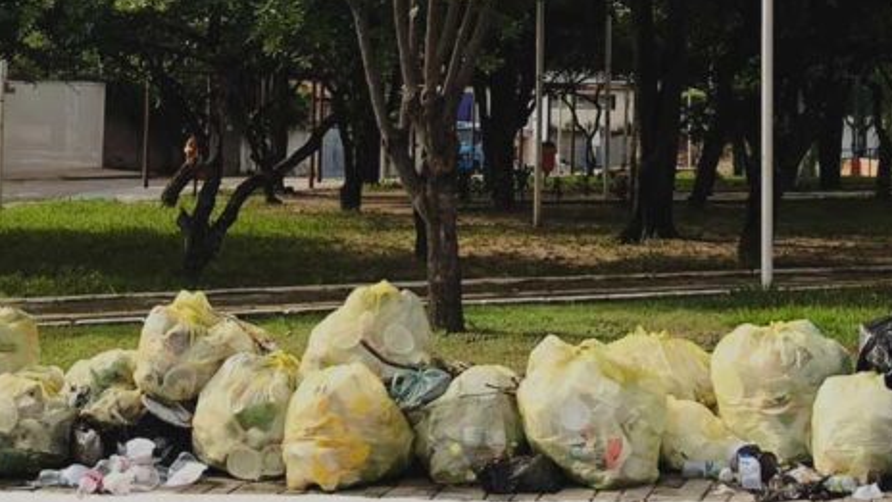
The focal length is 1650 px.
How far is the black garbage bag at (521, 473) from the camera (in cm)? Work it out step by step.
Edge pixels: (475, 477), (566, 475)
Actual size ≈ 35.9 cm
Size in the image = √((566 − 475)² + (477 − 475)²) = 91 px
Distance from the camera = focal length × actual size ÷ size in the image = 1650 × 35.9 ÷ 91 = 650.9 cm
